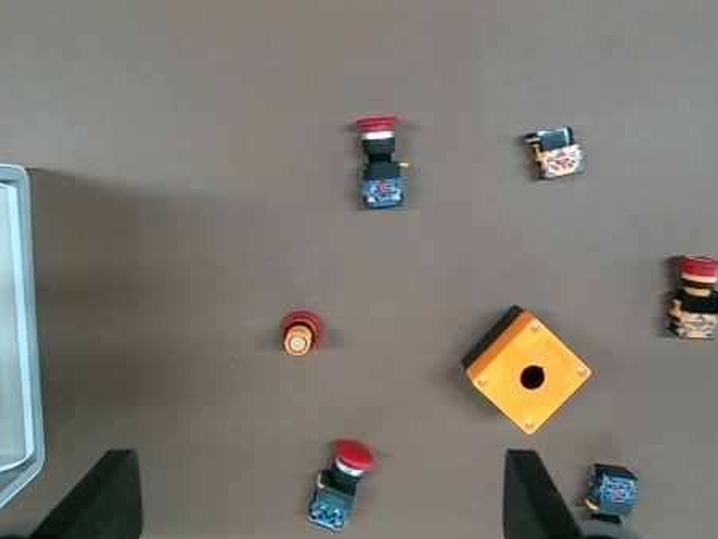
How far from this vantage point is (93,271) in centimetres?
57.4

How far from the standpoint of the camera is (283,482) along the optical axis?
604 mm

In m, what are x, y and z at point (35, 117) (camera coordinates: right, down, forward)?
(-0.288, -0.136, 0.555)

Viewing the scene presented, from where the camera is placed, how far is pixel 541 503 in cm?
12.5

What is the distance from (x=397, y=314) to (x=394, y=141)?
160 millimetres

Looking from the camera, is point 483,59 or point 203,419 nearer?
point 483,59

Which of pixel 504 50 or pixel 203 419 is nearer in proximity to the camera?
pixel 504 50

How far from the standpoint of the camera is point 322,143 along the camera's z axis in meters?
0.560

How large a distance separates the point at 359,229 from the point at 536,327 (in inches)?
7.07

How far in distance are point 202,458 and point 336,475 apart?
0.132 metres

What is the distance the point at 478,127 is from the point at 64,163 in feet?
1.232

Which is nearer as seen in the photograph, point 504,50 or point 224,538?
point 504,50

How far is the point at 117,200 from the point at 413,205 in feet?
0.883

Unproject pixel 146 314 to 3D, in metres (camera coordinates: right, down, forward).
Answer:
(-0.197, 0.041, 0.581)

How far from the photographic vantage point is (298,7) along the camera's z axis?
543mm

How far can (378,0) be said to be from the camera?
1.780ft

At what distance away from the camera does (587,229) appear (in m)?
0.573

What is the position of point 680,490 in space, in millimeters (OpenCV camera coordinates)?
(321, 221, 610)

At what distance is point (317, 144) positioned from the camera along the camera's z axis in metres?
0.560

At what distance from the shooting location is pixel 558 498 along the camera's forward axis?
0.421 feet

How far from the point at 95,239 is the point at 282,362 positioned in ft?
0.673
